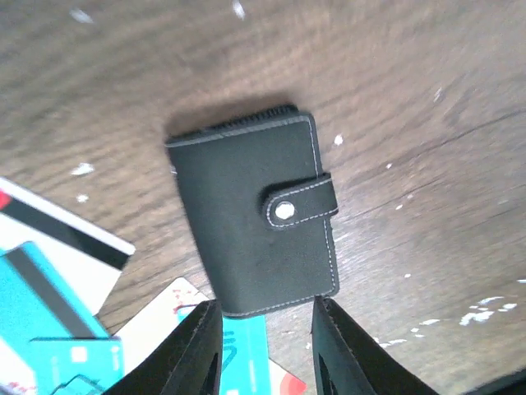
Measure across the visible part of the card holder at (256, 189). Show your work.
Physical span: about 8.0 cm
Opposite edges: (192, 233), (334, 192)
Span in pixels = sqrt((334 - 192)^2 + (233 - 192)^2) = 148 px
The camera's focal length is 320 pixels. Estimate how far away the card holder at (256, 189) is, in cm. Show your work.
Depth = focal length * physical span / span in pixels = 320 * 8.0 / 148 = 17.3 cm
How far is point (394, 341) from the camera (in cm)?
22.8
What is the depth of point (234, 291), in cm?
18.0
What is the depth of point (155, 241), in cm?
18.9
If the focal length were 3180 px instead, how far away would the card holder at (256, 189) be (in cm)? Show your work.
Depth = focal length * physical span / span in pixels = 3180 * 8.0 / 148 = 171.9 cm
